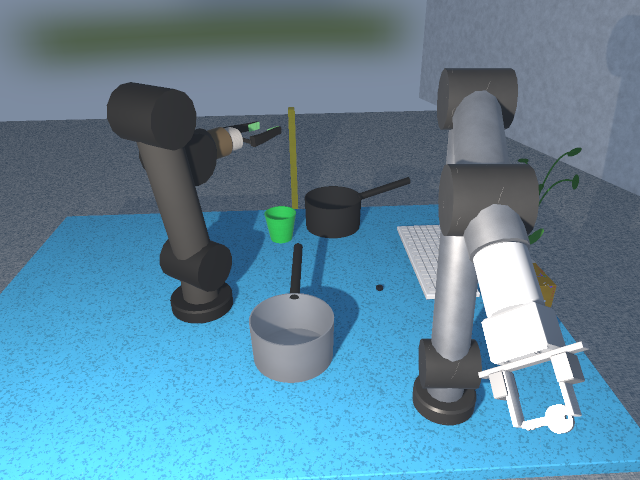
Query: Which is the more faraway one, point (38,200) or point (182,317)?
Result: point (38,200)
Query: Determine whether the key seen at (552,420) or the pot seen at (292,328) is closer to the camera.
Result: the key
Query: What distance is the cup seen at (280,227) from the camera at?
Result: 56.6 inches
